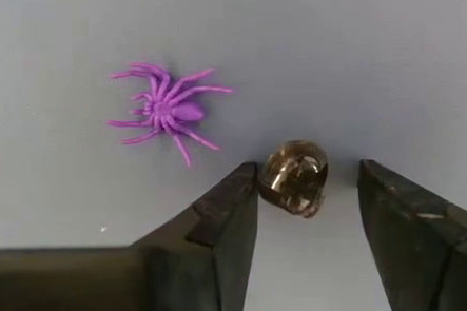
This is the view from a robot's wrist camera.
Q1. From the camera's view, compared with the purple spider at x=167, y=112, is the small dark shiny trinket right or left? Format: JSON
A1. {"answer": "right"}

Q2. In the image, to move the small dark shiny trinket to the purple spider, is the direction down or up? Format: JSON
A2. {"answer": "up"}

